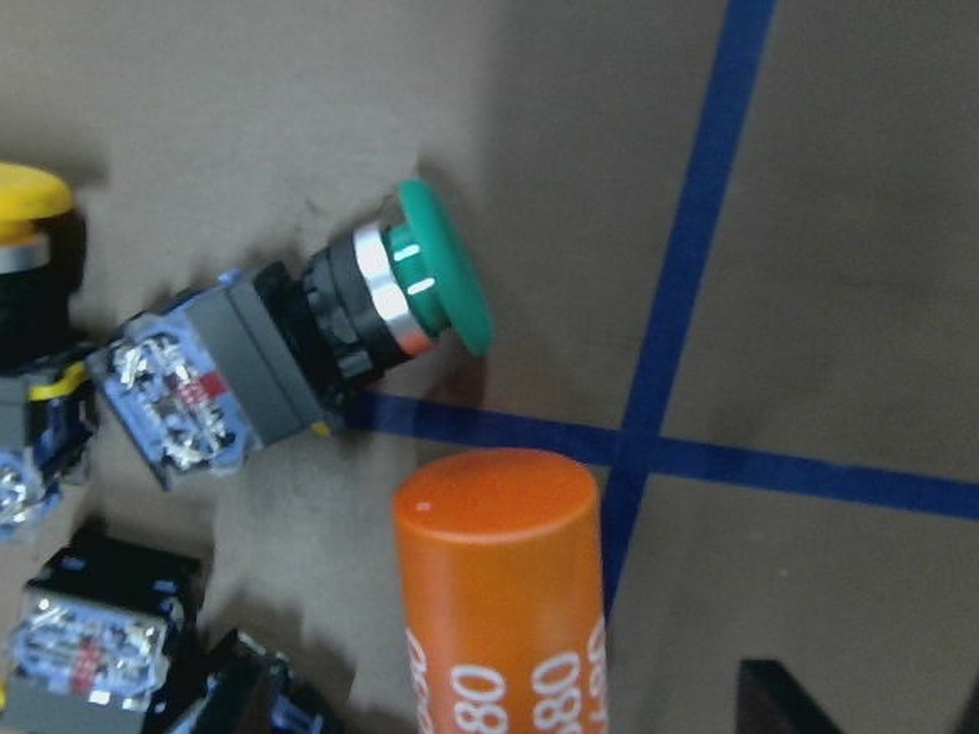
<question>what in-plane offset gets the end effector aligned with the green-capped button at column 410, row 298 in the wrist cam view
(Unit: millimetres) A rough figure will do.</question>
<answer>19 to the left / 77 up</answer>
